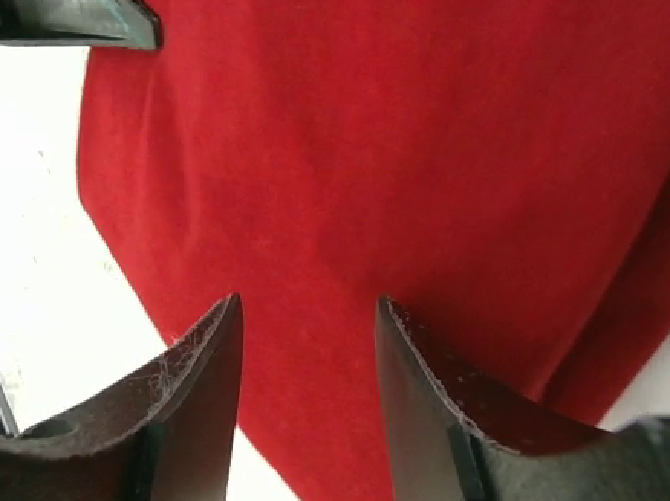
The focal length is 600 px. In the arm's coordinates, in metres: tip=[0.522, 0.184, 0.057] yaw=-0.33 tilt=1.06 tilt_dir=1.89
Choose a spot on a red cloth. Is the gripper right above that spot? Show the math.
Red cloth: at (496, 96)
Where the gripper would land: (372, 301)
Gap right in the picture ≈ 0.036 m
Gap up in the picture ≈ 0.052 m
Picture right, in the arm's axes = (cos(yaw), sin(yaw)) = (cos(-0.33), sin(-0.33)) = (0.946, -0.324)
Picture up, in the arm's axes = (-sin(yaw), cos(yaw)) = (0.324, 0.946)
Move = gap right * picture right + gap up * picture up = 0.036 * (0.946, -0.324) + 0.052 * (0.324, 0.946) = (0.051, 0.038) m
Target = tip + move = (0.522, 0.184) + (0.051, 0.038) = (0.573, 0.222) m
Length of the move = sqrt(0.051^2 + 0.038^2) = 0.064 m
Lined up (within 0.02 m)? 0.064 >= 0.02, so no
